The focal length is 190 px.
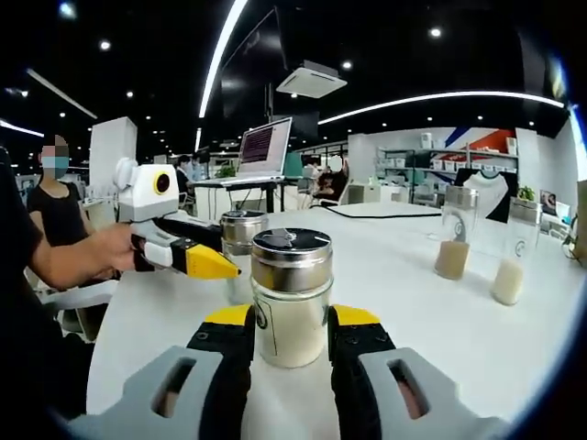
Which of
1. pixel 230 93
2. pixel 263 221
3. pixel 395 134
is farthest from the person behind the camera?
pixel 395 134

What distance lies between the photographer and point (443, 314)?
12.8 cm

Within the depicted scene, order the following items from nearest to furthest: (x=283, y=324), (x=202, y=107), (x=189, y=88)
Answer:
1. (x=283, y=324)
2. (x=189, y=88)
3. (x=202, y=107)

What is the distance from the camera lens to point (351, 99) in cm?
374.1

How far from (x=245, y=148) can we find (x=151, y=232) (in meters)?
0.806

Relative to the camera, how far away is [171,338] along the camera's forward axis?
0.112m

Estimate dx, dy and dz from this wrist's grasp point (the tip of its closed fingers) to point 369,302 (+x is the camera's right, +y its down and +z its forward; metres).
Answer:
(0.067, 0.028, 0.045)

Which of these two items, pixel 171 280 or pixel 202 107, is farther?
pixel 202 107

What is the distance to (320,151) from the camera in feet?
17.988

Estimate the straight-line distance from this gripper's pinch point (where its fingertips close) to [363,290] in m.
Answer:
0.099

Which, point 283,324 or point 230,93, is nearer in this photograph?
point 283,324

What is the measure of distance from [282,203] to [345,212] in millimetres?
1292

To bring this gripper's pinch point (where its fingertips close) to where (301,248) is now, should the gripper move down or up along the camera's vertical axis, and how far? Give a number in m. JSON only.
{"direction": "up", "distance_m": 0.042}

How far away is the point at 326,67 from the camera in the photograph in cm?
231.2

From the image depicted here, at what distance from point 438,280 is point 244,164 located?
0.860 m

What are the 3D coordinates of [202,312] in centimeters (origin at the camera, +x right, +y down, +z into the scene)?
(-8.5, 8.8, 15.5)

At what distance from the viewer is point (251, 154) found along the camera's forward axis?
82.9 centimetres

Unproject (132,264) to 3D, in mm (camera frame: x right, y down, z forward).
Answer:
(-194, 54, 172)

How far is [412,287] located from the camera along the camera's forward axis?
0.612 ft

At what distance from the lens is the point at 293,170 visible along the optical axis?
72.87 inches

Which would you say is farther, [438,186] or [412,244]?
[438,186]

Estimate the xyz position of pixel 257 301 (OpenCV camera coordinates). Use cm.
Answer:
(-1.8, 4.2, 9.4)

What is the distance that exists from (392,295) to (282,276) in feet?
0.513

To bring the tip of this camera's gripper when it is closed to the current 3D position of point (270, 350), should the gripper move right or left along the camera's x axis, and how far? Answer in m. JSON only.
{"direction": "left", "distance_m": 0.025}

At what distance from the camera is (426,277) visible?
0.663 feet

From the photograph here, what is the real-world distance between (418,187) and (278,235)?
4218mm

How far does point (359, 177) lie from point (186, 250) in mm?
5889
